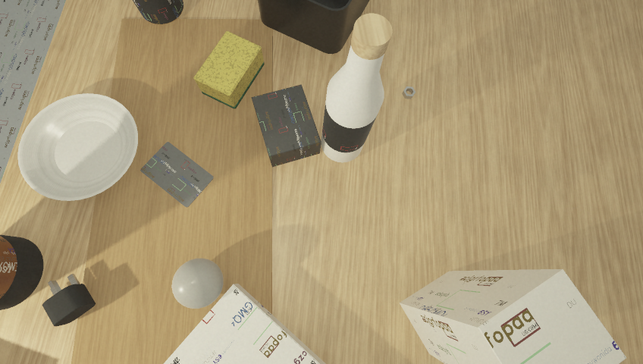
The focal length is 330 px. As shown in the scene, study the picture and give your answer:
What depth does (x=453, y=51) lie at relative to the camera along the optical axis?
529 mm

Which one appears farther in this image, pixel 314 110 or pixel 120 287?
pixel 314 110

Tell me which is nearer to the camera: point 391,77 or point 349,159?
point 349,159

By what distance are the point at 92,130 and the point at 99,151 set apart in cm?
3.4

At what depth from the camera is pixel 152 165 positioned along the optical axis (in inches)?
17.85

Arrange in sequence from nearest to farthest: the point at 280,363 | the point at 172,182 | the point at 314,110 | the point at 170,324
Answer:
the point at 280,363, the point at 170,324, the point at 172,182, the point at 314,110

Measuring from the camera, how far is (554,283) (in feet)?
0.787

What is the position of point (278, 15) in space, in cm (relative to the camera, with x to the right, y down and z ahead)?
(-6.3, -24.3, 48.6)

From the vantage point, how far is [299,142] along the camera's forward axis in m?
0.426

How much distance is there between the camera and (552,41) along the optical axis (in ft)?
1.781

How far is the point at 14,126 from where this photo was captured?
1301mm

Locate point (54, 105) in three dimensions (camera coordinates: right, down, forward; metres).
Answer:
(-0.361, -0.104, 0.449)

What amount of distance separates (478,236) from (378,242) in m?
0.137

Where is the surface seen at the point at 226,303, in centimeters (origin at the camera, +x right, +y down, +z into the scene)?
(-11.0, 14.1, 38.4)

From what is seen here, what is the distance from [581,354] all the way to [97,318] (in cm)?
48.3

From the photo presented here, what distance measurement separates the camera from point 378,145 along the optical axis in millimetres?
480

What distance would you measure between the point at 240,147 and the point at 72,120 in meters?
0.233

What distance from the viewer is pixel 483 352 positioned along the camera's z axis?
243mm

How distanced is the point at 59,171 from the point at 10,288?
0.149m

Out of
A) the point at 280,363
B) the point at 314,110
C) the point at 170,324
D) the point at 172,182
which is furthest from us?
the point at 314,110

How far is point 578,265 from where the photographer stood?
447mm

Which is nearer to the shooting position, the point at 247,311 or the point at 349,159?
the point at 247,311

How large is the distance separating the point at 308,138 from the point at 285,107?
0.053m
